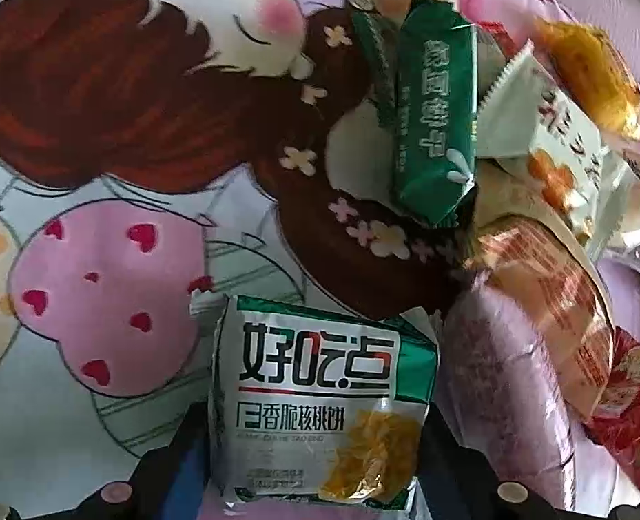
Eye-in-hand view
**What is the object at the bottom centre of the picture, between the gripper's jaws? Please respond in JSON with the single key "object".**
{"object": "biscuit packet"}

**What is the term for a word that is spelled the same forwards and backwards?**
A palindrome

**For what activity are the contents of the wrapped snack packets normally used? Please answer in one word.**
Eating

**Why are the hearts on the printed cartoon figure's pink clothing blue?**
The hearts on the pink clothing are not blue; they are red.

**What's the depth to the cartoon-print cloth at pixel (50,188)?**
About 11.4 centimetres.

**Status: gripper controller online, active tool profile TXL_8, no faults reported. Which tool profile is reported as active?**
The active tool profile is TXL_8.

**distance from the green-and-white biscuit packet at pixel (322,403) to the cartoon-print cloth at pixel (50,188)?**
About 10.6 centimetres.

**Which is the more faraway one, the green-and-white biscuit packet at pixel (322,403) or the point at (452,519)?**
The green-and-white biscuit packet at pixel (322,403).

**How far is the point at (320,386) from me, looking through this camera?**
About 10.2 centimetres.

